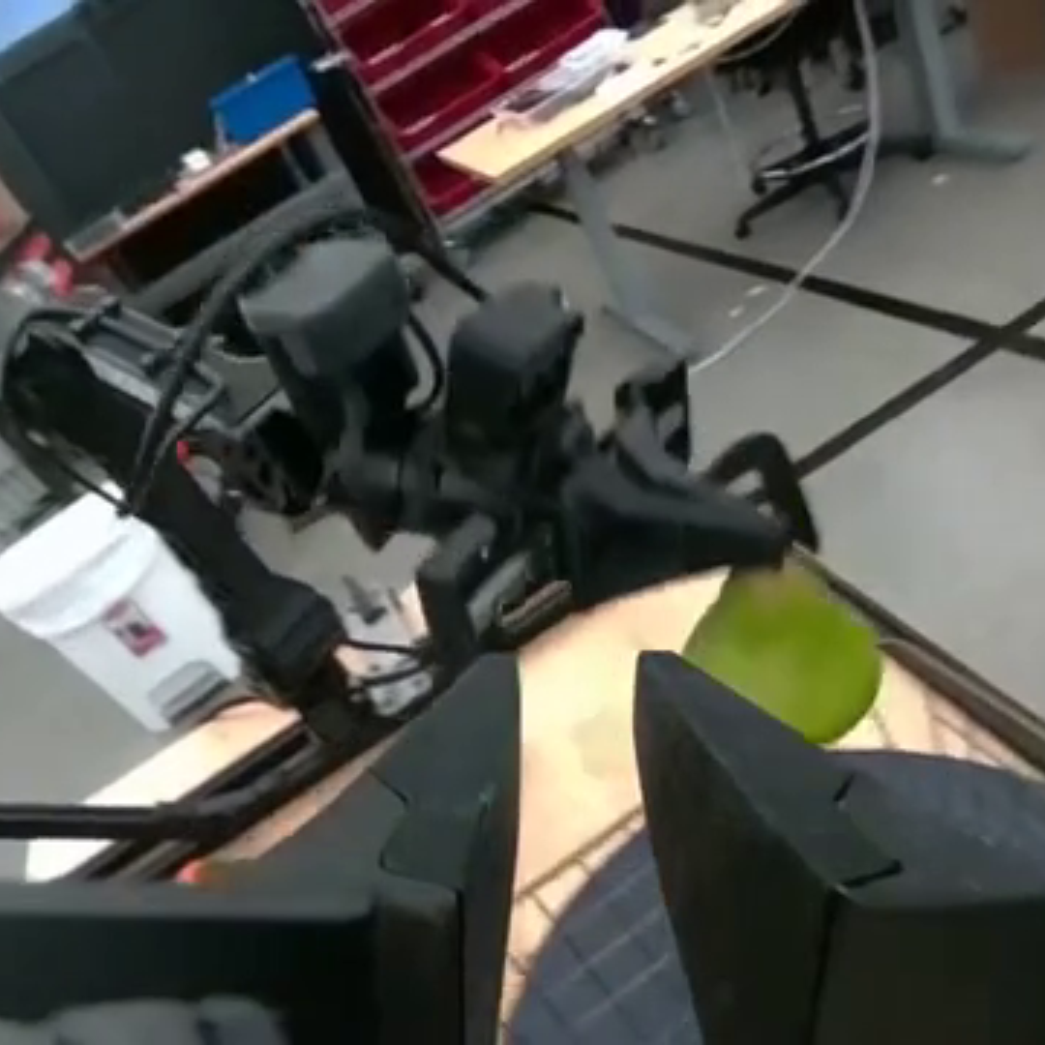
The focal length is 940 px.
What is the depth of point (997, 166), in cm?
276.6
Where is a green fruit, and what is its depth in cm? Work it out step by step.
Position in the image: (779, 640)
Edges: (718, 597), (871, 697)
Apparent span = √((871 - 718)² + (697 - 597)²) = 183 px
Actual span ≈ 6.9 cm
Depth = focal length × actual span / apparent span = 940 × 6.9 / 183 = 35.4 cm
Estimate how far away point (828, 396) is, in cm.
232.3
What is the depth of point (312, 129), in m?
4.029
